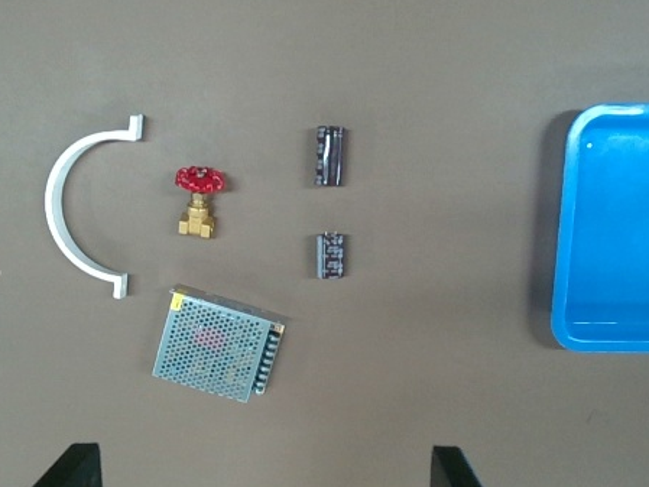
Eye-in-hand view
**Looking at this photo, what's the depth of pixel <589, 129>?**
About 60.6 cm

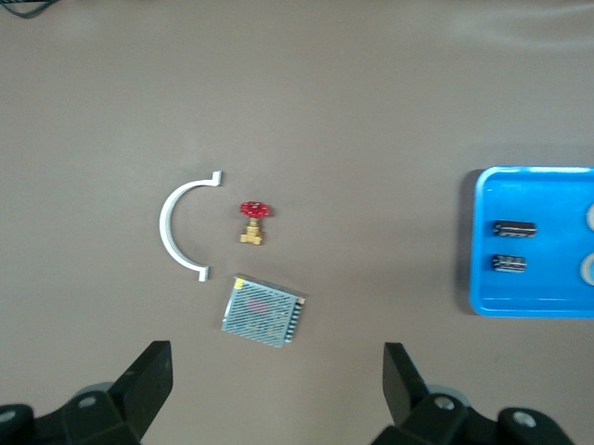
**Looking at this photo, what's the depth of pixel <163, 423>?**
About 69.1 cm

